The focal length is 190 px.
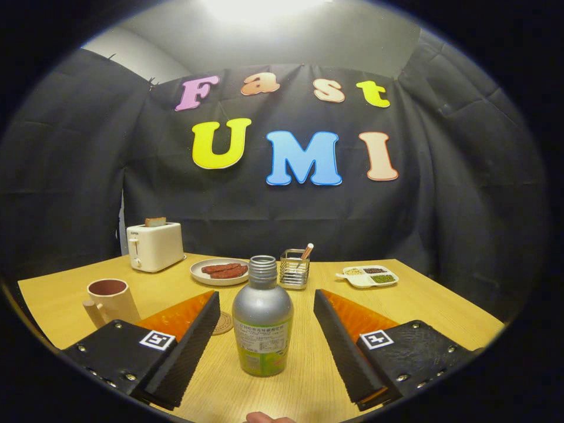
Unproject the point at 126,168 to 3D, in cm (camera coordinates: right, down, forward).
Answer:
(-94.2, -32.2, 86.7)

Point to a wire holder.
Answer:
[294,269]

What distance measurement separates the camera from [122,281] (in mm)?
197

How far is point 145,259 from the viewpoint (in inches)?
18.31

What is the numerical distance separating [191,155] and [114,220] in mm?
650

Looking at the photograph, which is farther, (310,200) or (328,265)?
(310,200)

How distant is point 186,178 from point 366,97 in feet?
3.516

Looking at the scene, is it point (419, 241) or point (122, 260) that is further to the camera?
point (419, 241)

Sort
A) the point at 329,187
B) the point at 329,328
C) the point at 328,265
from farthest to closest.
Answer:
the point at 329,187 → the point at 328,265 → the point at 329,328

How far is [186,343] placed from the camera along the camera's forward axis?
6.4cm

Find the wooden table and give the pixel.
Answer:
(430,305)

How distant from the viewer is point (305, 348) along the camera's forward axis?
221 mm

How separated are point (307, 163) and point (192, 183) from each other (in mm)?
535

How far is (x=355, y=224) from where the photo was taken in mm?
767

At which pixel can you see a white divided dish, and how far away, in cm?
(368, 276), 48.6 cm

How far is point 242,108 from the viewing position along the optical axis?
839 mm

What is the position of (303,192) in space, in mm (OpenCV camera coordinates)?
(90, -91, 795)

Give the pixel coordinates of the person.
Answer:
(267, 421)

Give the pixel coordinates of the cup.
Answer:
(110, 301)

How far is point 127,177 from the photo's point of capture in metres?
0.862

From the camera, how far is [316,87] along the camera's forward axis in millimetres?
824

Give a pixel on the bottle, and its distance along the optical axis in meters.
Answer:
(262, 317), 0.129 meters

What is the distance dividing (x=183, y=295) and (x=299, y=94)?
1.081 metres
